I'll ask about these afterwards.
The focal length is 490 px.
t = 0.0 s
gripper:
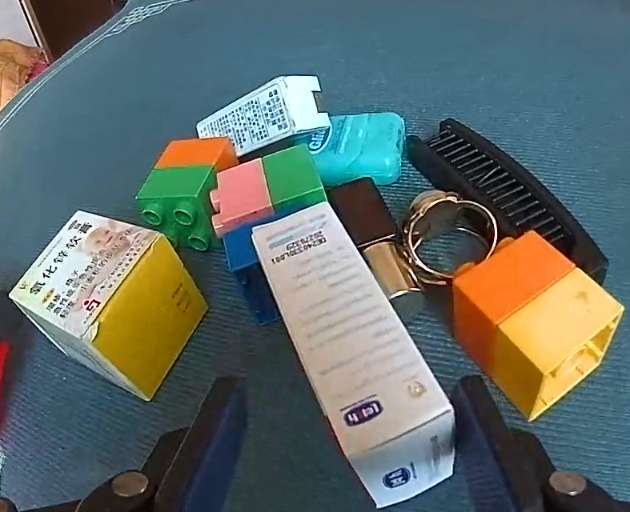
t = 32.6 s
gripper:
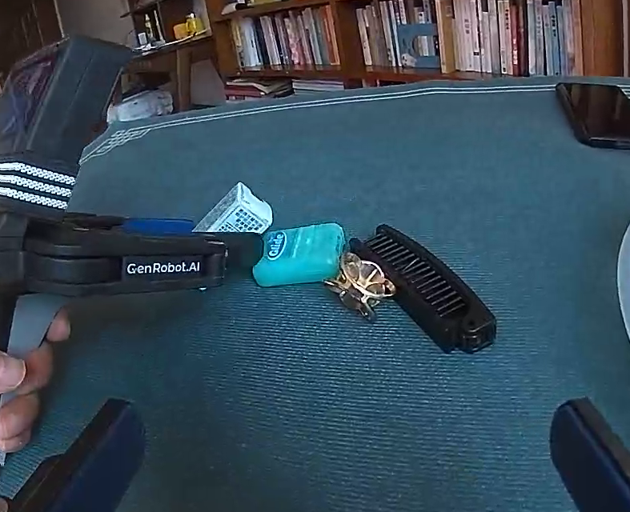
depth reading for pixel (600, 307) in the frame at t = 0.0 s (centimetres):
11.2
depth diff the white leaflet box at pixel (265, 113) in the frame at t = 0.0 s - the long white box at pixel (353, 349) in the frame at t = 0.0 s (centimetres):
9.0
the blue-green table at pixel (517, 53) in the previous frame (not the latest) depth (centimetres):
26.4
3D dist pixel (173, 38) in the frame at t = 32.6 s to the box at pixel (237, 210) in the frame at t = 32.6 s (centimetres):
247.5
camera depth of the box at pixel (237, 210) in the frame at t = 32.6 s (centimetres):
26.0
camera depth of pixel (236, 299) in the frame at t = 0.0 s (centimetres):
18.3
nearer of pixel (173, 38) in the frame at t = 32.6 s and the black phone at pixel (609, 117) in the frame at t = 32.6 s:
black phone at pixel (609, 117) in the frame at t = 32.6 s
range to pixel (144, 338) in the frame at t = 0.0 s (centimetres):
15.3
